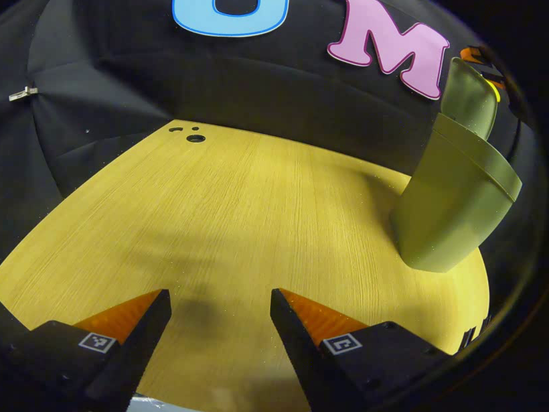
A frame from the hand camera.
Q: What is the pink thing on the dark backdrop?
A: It is a cutout of the letter M.
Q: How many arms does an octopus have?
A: Eight
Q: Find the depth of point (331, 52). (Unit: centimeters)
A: About 39.6 centimetres.
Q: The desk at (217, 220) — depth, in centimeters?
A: That's 34.0 centimetres.
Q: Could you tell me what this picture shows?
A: A two-fingered gripper reaches over a yellow wood-grain surface with an olive green container on it, in front of a dark backdrop with colorful letters.
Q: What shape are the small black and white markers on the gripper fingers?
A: Square
